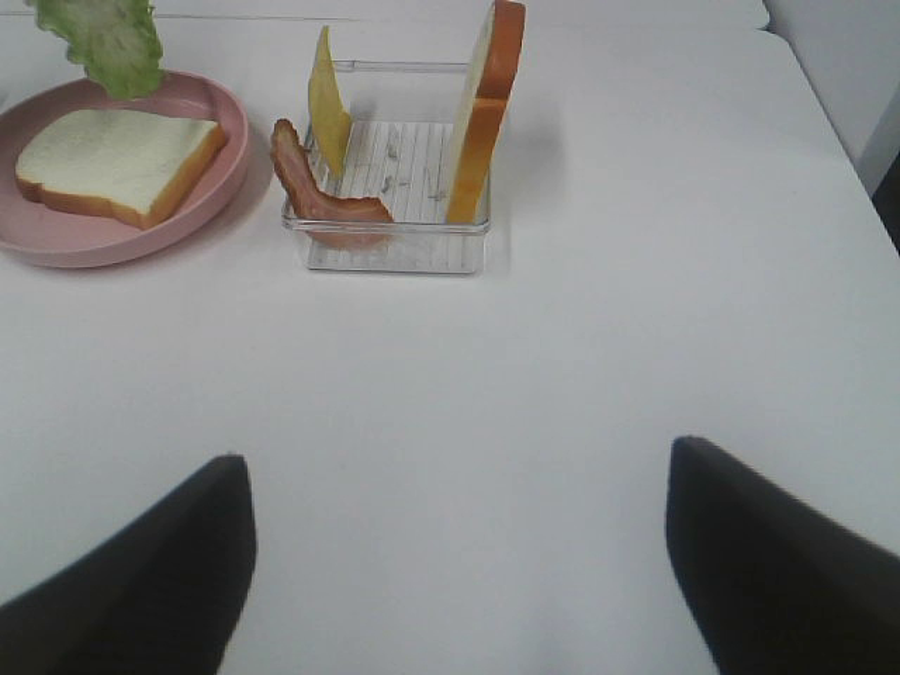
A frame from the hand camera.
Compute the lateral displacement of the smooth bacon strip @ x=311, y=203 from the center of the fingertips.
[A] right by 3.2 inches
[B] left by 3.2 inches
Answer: [B] left by 3.2 inches
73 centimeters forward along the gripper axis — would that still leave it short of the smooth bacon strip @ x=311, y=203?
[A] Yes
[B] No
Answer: [B] No
